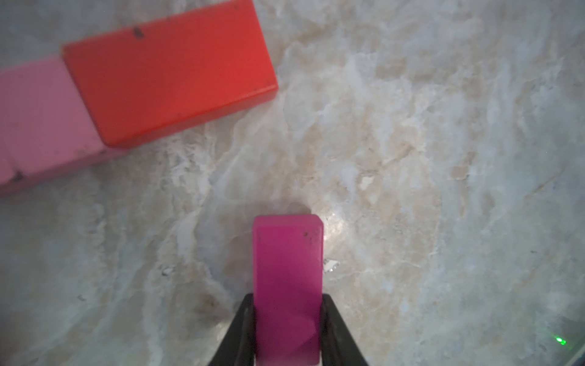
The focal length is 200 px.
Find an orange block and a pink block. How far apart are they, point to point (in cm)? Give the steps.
Orange block: at (163, 75), depth: about 6.9 cm
Pink block: at (287, 237), depth: about 8.3 cm
Gap in the image plane: about 6.8 cm
Depth gap = 8.3 - 6.9 = 1.4 cm
Total distance = sqrt(gap in the image plane^2 + depth gap^2) = sqrt(6.8^2 + 1.4^2) = 6.9 cm
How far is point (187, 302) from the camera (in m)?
0.09
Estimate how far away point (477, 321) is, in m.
0.13
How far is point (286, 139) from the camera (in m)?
0.09
